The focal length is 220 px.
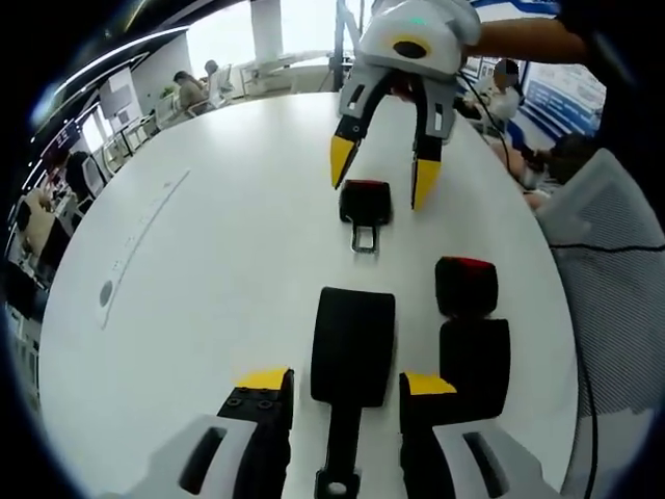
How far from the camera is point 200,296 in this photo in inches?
6.62

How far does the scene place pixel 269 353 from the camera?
0.146m

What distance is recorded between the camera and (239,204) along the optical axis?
0.748 feet

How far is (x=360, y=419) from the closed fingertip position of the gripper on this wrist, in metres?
0.043

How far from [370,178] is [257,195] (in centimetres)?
13.6

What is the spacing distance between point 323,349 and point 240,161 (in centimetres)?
29.7

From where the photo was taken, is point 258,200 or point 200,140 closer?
point 258,200

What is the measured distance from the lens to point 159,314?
0.513 ft

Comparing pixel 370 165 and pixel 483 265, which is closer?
pixel 483 265

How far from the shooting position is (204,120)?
44.7cm

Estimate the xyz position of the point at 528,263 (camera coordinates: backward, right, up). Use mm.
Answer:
(-185, 215, 3)

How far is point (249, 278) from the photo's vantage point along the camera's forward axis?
0.585 feet

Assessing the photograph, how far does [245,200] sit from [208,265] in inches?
3.57

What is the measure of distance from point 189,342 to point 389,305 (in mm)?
163

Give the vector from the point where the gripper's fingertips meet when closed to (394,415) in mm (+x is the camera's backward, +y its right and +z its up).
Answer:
(-6, 33, -42)

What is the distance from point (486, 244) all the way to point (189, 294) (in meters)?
0.301

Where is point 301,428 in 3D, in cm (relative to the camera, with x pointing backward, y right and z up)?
(-11.8, -2.6, -11.0)

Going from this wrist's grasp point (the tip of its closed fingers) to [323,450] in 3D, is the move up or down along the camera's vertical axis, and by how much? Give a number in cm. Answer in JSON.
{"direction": "down", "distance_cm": 6.5}

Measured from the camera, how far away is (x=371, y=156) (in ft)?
0.904

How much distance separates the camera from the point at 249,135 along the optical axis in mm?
333

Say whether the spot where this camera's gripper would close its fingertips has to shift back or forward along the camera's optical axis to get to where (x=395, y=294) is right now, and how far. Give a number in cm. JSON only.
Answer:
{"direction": "forward", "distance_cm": 5.5}

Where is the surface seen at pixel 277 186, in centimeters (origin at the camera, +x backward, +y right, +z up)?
(-24.2, -7.5, 9.5)

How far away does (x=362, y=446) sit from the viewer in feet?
0.361

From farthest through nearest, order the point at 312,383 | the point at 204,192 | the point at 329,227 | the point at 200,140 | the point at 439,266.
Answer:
the point at 200,140 → the point at 204,192 → the point at 329,227 → the point at 439,266 → the point at 312,383

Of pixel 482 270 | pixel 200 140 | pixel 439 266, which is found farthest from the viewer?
pixel 200 140

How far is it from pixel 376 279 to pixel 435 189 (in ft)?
0.487

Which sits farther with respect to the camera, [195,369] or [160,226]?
[160,226]
